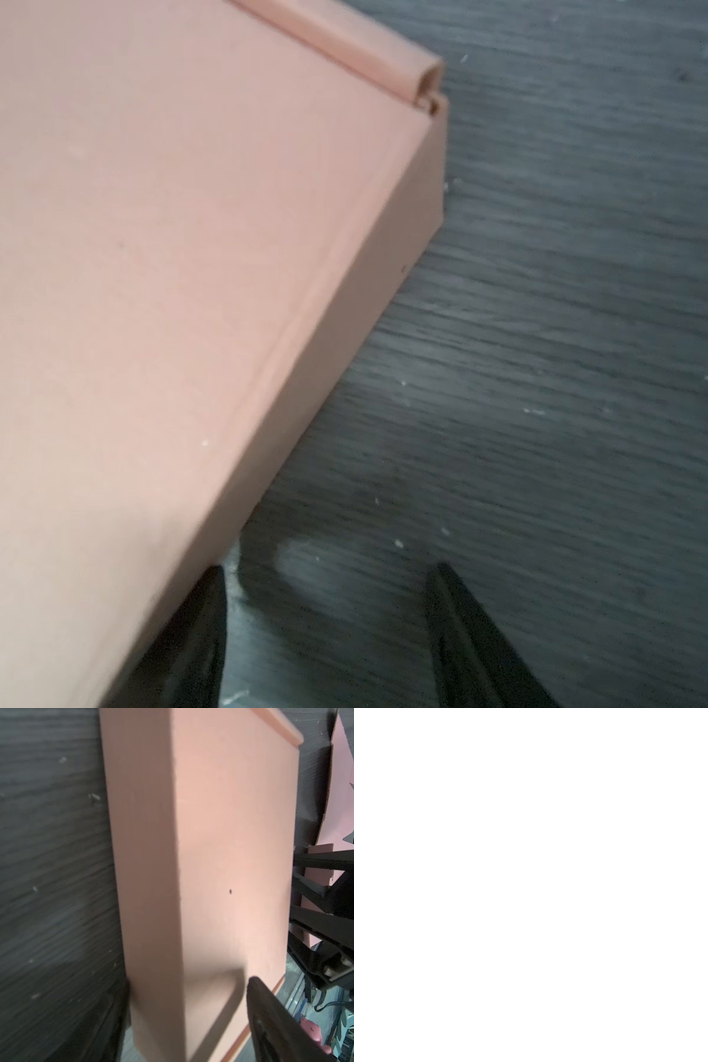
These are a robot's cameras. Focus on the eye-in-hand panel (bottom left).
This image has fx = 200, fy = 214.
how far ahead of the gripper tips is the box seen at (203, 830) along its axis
0.6 cm

